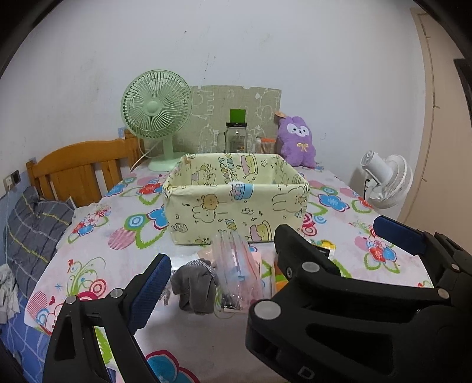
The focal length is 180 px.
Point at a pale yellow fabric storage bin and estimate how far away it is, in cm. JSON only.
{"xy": [236, 206], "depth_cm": 23.2}
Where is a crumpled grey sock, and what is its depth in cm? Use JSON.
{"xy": [193, 284], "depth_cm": 15.5}
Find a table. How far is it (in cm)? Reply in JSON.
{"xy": [97, 259], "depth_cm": 21.6}
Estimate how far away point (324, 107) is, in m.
0.643
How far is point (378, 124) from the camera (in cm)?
67.8
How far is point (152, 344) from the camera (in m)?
0.129
